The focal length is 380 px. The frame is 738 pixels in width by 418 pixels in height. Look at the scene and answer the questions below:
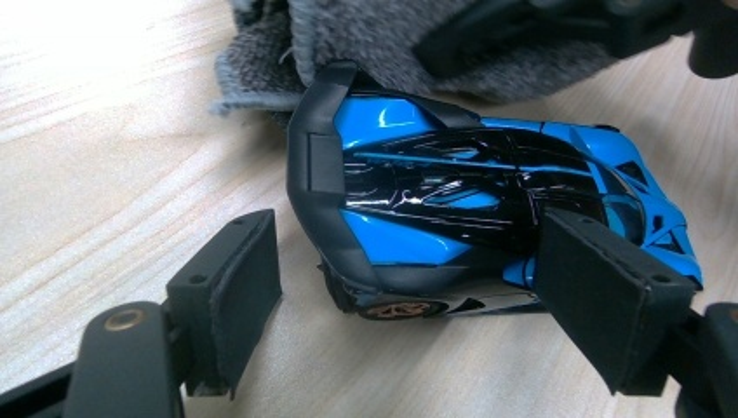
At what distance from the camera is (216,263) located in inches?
2.72

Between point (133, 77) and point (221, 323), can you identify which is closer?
point (221, 323)

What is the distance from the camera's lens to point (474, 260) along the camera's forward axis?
0.09m

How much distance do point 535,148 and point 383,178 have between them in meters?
0.04

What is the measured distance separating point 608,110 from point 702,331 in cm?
18.3

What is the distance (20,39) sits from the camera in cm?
12.2

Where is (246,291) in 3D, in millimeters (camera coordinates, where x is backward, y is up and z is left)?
(-75, -16, 25)

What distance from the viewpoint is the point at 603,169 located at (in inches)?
3.99

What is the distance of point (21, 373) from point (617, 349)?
0.12m

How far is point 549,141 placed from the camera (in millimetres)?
101

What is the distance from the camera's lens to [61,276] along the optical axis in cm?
9.4

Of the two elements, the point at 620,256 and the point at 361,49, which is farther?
the point at 361,49

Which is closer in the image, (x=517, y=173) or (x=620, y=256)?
(x=620, y=256)

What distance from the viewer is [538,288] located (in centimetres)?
8.8

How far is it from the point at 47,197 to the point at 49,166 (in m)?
0.01

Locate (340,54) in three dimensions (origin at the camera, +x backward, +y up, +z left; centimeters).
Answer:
(-10.2, 4.2, 0.8)

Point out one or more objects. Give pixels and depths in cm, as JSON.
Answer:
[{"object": "grey cloth", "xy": [392, 40], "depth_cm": 12.6}]

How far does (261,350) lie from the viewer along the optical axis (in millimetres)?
99
